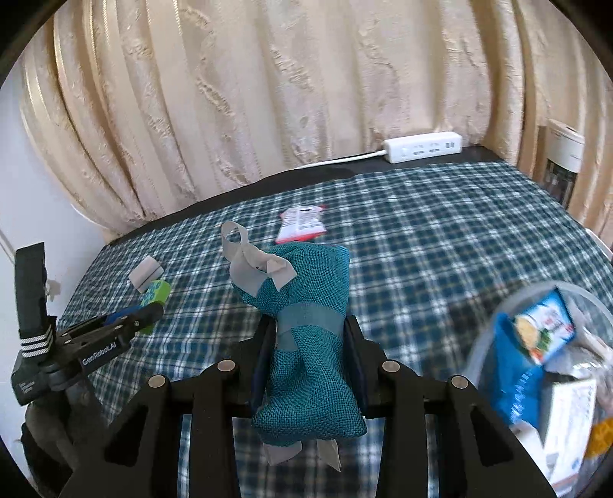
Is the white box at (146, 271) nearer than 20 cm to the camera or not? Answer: nope
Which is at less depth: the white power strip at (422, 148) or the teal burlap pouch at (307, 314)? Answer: the teal burlap pouch
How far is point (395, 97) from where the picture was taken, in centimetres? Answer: ~36.1 cm
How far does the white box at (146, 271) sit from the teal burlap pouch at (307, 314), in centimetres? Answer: ~35.6 cm
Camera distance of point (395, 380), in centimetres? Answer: ~6.7 cm
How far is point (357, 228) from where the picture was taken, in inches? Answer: ~12.0 in
